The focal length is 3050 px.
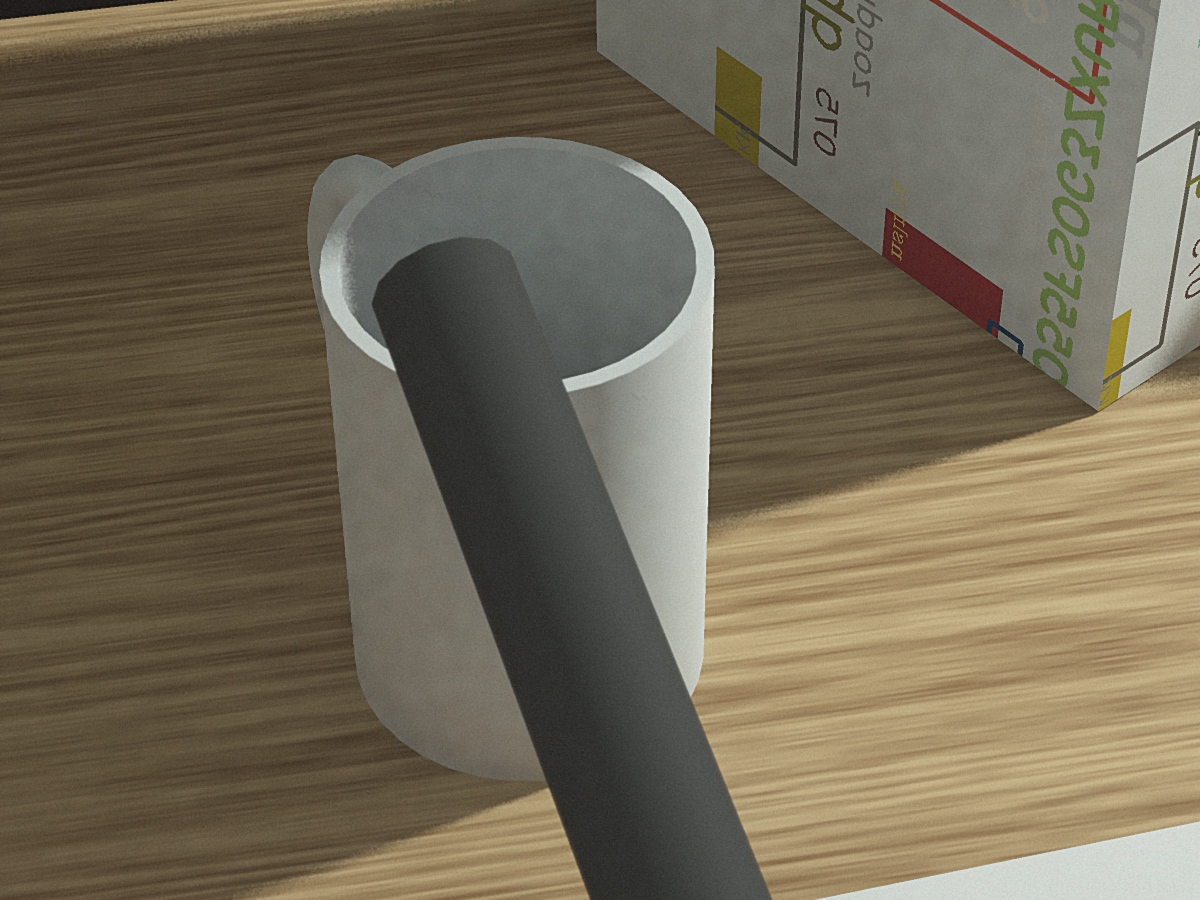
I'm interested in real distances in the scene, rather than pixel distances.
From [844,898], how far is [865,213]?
0.582 feet

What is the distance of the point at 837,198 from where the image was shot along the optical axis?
0.66m

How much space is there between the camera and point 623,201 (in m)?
0.53

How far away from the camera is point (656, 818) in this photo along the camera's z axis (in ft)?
1.25

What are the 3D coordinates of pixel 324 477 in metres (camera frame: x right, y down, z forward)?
(-0.055, 0.005, 0.609)

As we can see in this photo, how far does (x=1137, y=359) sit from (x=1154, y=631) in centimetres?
6.7

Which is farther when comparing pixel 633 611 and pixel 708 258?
pixel 708 258

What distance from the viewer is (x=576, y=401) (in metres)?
0.49

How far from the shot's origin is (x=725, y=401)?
0.62m

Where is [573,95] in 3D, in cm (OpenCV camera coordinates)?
(-0.6, -8.1, 69.6)

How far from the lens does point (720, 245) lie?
2.161 ft

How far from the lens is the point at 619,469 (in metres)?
0.50

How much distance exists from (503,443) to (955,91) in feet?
0.73

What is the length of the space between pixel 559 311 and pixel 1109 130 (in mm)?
111

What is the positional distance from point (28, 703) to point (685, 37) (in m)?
0.22

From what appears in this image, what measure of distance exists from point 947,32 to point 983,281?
57 mm

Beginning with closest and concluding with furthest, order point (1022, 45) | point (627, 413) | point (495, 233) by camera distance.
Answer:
point (627, 413)
point (495, 233)
point (1022, 45)

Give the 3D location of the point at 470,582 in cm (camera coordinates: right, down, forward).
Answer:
(-2.2, 2.2, 51.7)

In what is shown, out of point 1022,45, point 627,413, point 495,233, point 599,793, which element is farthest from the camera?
point 1022,45

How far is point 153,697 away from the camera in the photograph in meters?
0.57

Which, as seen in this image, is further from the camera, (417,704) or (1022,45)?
(1022,45)

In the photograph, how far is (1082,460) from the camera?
2.005 feet
